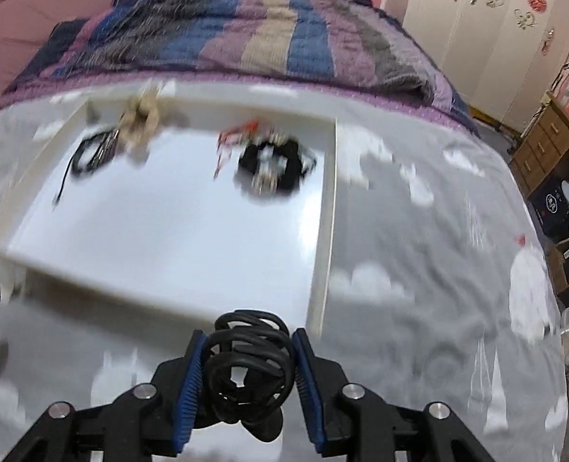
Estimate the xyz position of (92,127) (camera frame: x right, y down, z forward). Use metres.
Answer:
(-0.253, -0.150, 0.320)

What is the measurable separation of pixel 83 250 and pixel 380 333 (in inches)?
10.83

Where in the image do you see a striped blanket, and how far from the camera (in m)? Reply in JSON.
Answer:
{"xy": [246, 37], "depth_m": 1.024}

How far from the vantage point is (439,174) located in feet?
1.11

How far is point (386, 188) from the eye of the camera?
1.014 ft

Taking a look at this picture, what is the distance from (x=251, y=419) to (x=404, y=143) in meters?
0.37

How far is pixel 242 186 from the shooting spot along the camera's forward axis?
0.29 metres

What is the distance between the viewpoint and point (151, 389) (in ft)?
0.23

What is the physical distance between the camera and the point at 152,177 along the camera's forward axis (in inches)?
11.01

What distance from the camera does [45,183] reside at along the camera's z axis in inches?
10.28

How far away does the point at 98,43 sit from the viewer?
1.03 meters

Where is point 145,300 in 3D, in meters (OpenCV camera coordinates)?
(-0.094, 0.046, 0.179)

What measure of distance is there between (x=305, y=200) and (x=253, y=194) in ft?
0.17

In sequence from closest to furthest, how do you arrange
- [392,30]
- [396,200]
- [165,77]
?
[396,200]
[165,77]
[392,30]

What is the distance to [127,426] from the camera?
0.05 meters

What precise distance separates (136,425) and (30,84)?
1568mm

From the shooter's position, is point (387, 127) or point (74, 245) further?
point (387, 127)
